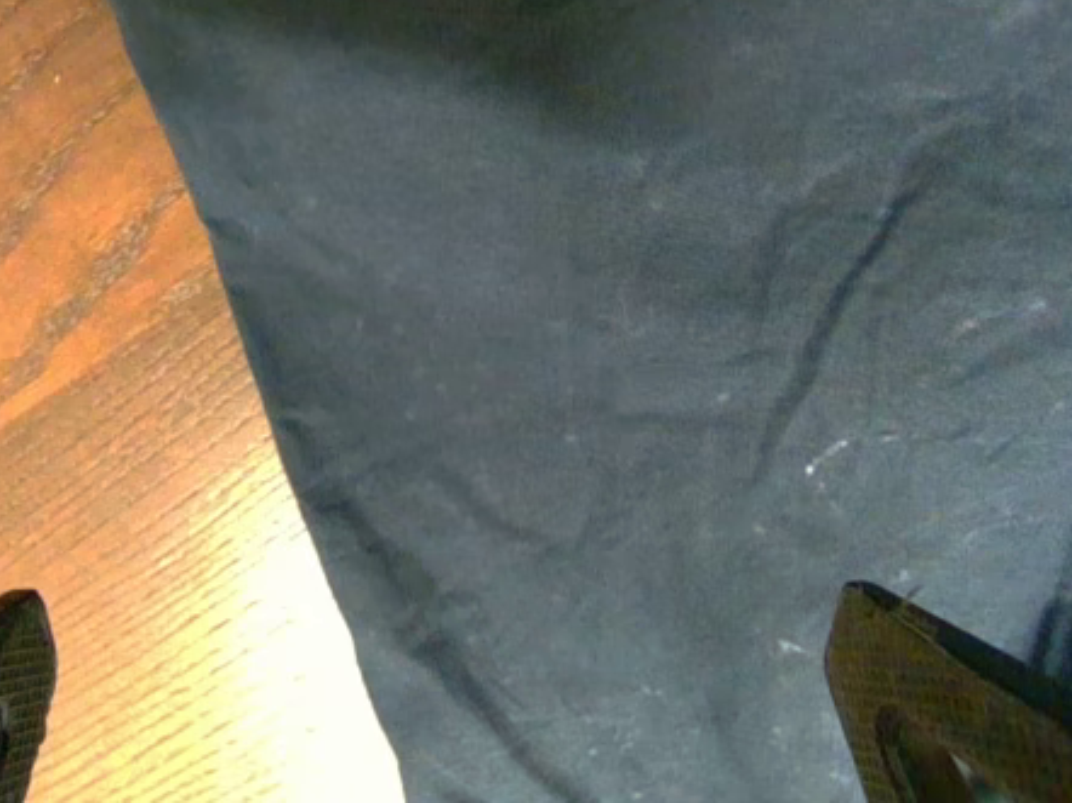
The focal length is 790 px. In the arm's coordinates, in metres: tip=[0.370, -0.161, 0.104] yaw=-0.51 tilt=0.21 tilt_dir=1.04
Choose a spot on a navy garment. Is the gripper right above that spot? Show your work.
Navy garment: pixel (714, 217)
Spot straight below the gripper: (434, 408)
Error right in the image ≈ 0.060 m
Error up in the image ≈ 0.050 m
Image right, in the arm's axes = (cos(yaw), sin(yaw)) = (cos(-0.51), sin(-0.51)) = (0.873, -0.488)
Image up, in the arm's axes = (-sin(yaw), cos(yaw)) = (0.488, 0.873)
Move = error right × image right + error up × image up = 0.060 × (0.873, -0.488) + 0.050 × (0.488, 0.873) = (0.077, 0.014) m
Goal = tip + move = (0.370, -0.161) + (0.077, 0.014) = (0.447, -0.147) m
Distance to move = √(0.077² + 0.014²) = 0.078 m
Lined up (within 0.02 m)? 0.078 ≥ 0.02, so no
